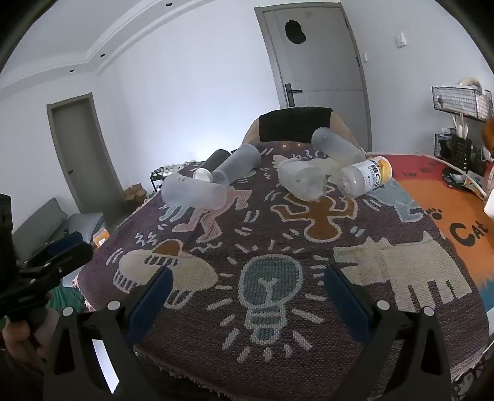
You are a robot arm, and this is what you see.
width of the frosted cup seen at x=181, y=190: 65 mm
the frosted cup seen at x=181, y=190 camera depth: 416 mm
straight-line distance the frosted cup seen at x=181, y=190 to the labelled bottle seen at x=357, y=179: 372 mm
